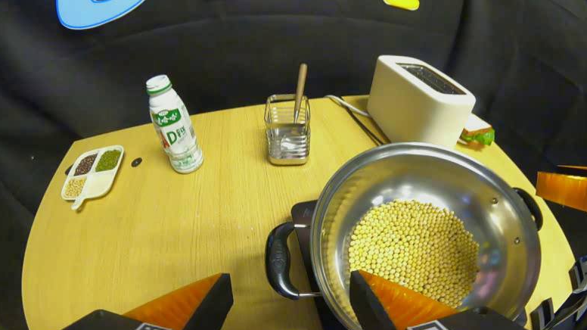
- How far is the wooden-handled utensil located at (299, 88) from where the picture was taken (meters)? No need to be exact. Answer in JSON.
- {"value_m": 0.42}
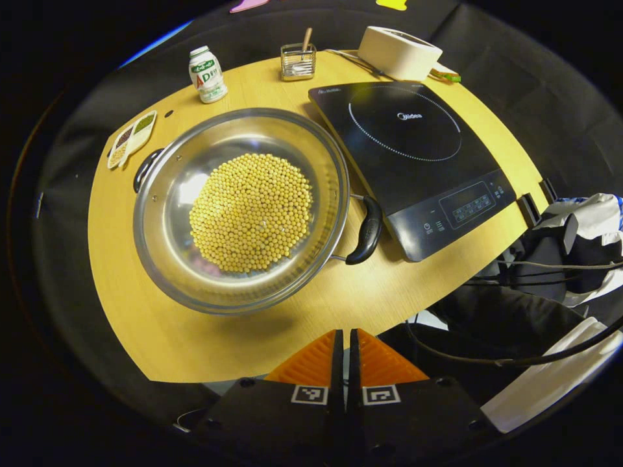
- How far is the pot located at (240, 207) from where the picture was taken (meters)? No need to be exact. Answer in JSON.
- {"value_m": 0.28}
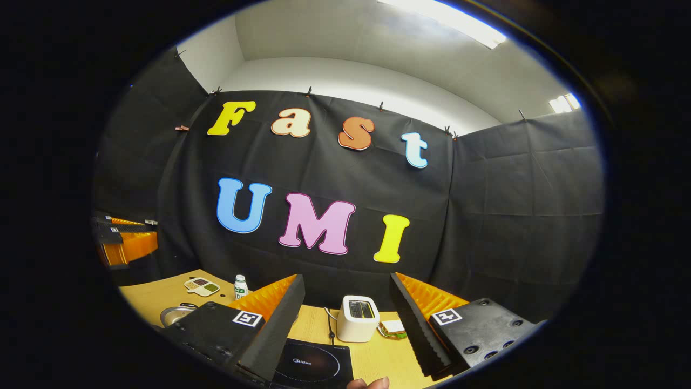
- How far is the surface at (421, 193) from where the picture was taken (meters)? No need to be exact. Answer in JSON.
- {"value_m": 1.05}
